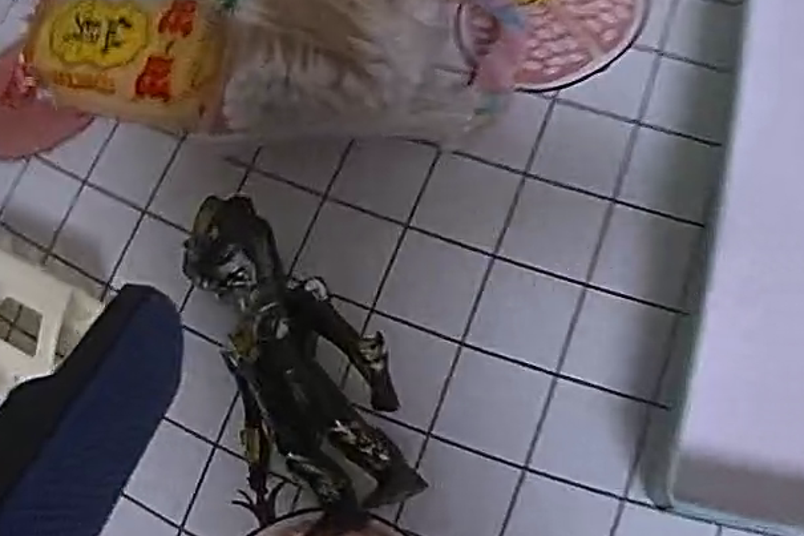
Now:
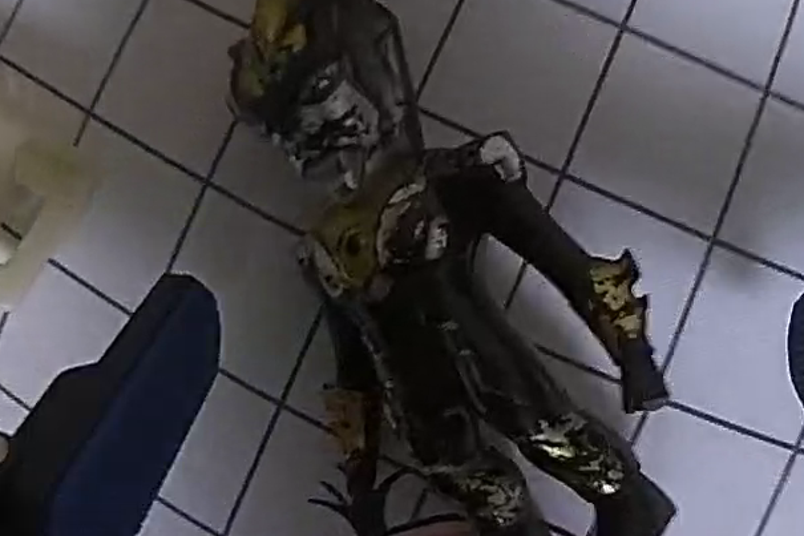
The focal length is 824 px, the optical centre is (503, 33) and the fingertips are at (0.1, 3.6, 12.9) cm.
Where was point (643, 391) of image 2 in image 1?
[384, 399]
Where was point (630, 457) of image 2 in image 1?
[393, 446]
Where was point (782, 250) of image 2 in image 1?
[507, 347]
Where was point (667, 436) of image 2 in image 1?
[439, 457]
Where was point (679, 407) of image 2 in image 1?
[445, 441]
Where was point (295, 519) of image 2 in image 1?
[223, 514]
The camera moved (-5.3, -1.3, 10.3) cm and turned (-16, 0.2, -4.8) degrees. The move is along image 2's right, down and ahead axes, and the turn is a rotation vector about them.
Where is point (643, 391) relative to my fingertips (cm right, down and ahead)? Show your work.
In image 1: (384, 399)
Lens distortion: too large to triangulate
Depth by eye ≈ 11.3 cm
Right of the camera ≈ 2.1 cm
Down from the camera ≈ 5.3 cm
Offset = (right, down, depth) - fingertips = (2.1, 5.3, 11.3) - (0.1, 3.6, 12.9) = (2.0, 1.7, -1.6) cm
Would the fingertips close on that exact spot? maybe
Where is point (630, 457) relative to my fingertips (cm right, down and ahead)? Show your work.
In image 1: (393, 446)
Lens distortion: too large to triangulate
Depth by eye ≈ 10.7 cm
Right of the camera ≈ 1.8 cm
Down from the camera ≈ 6.1 cm
Offset = (right, down, depth) - fingertips = (1.8, 6.1, 10.7) - (0.1, 3.6, 12.9) = (1.7, 2.5, -2.2) cm
Would the fingertips close on that exact spot? no
